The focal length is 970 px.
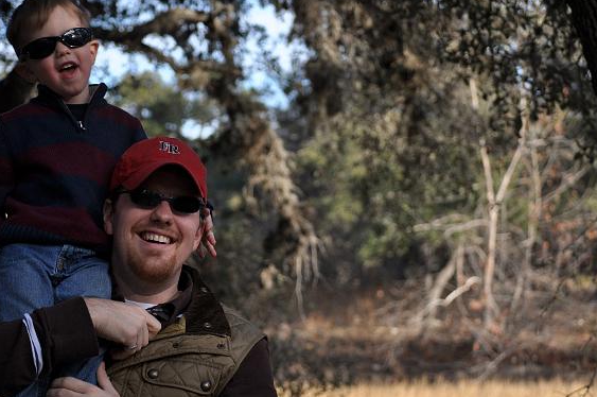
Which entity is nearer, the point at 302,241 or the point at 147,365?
the point at 147,365

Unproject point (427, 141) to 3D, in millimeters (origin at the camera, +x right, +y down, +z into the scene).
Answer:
(1453, -637, 10916)

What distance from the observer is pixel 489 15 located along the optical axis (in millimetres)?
6107

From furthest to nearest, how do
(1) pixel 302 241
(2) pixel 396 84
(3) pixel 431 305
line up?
(3) pixel 431 305
(1) pixel 302 241
(2) pixel 396 84

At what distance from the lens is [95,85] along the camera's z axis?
136 inches

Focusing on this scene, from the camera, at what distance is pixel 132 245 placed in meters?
2.97

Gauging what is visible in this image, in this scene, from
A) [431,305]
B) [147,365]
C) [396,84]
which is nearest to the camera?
[147,365]

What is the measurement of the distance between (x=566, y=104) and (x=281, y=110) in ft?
112

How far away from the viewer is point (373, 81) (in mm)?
10567

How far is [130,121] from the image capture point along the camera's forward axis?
343cm

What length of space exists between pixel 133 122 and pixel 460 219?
2086 cm

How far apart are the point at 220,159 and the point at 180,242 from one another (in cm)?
1007

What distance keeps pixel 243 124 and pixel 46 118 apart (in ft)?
28.9

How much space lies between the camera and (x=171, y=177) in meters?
2.99

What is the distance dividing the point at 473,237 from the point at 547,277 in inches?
116

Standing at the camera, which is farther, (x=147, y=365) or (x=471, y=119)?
(x=471, y=119)

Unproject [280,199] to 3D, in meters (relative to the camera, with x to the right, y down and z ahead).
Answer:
(-0.23, 0.01, 12.40)

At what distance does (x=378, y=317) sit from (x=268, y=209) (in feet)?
58.8

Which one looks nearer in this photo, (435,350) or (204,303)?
(204,303)

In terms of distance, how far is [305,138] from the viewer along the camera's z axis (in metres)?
35.0

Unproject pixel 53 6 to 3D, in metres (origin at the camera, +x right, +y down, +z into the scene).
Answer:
(-0.83, -0.65, 3.26)

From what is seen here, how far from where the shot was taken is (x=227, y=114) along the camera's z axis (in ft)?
40.3

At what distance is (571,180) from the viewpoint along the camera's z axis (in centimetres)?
1947
